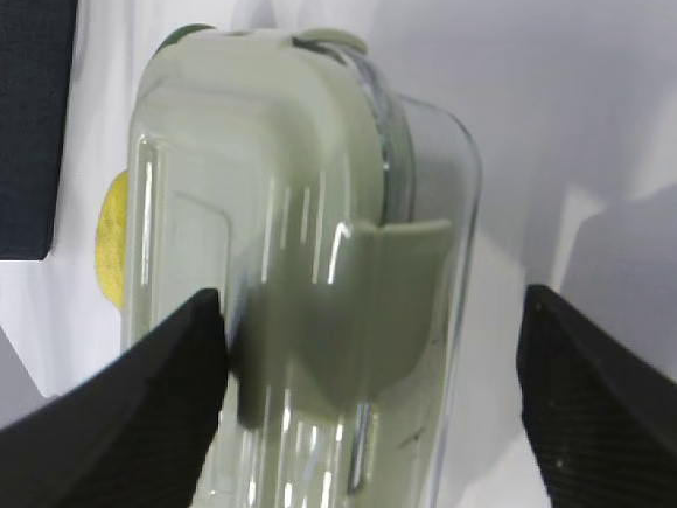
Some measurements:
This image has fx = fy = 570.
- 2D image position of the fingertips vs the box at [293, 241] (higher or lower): lower
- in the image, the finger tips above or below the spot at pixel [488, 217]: below
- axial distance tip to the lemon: 0.11 m
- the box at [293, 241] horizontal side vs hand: left
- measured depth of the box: 0.10 m
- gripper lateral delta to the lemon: left 0.10 m
